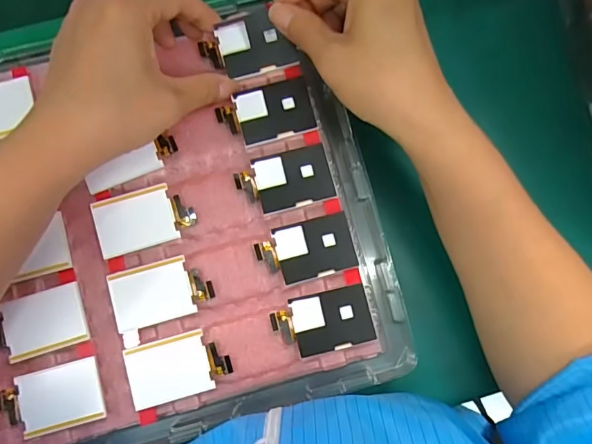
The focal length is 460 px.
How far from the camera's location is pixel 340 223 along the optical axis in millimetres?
275

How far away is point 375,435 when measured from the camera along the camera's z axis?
0.691ft

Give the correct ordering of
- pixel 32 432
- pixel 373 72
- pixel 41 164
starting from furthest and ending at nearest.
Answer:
pixel 32 432
pixel 373 72
pixel 41 164

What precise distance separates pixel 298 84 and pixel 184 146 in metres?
0.08

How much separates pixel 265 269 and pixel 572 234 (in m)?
0.22

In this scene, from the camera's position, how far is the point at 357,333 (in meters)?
0.27

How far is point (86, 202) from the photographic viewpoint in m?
0.27

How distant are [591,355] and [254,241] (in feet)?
0.63

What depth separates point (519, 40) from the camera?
0.33 m

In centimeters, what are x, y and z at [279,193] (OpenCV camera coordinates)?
(-1.0, -1.7, 27.7)

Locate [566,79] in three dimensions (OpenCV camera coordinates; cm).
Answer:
(18.8, -9.9, 31.9)

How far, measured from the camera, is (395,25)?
9.13 inches

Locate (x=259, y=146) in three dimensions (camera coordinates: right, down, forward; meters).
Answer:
(-0.023, -0.047, 0.284)

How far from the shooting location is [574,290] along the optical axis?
9.51 inches

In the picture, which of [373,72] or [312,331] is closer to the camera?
[373,72]

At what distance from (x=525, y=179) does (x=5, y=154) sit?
0.33 meters

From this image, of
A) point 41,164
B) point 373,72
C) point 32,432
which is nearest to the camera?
point 41,164

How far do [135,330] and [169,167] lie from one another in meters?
0.10

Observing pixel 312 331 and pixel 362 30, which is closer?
pixel 362 30

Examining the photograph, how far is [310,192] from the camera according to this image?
0.28 meters

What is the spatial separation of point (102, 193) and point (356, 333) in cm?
17.3

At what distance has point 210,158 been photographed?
0.932 ft

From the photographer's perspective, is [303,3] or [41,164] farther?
[303,3]
